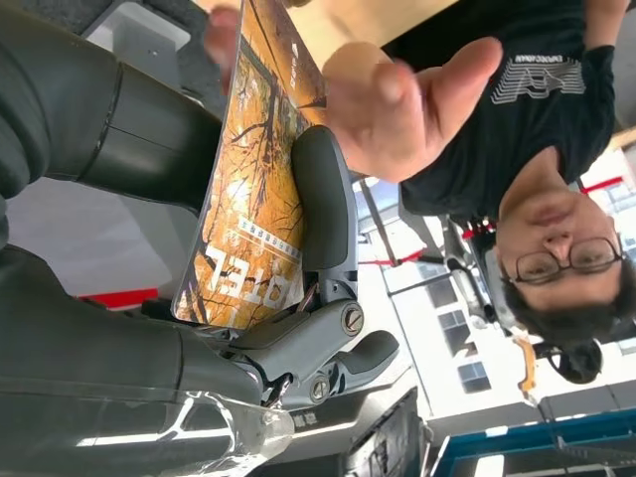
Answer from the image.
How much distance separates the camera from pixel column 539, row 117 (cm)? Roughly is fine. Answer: approx. 75 cm
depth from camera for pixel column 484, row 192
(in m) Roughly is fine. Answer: approx. 0.74 m
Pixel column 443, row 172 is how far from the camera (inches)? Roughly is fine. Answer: approx. 28 in
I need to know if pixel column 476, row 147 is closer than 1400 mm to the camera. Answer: yep
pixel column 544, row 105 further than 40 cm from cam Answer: yep
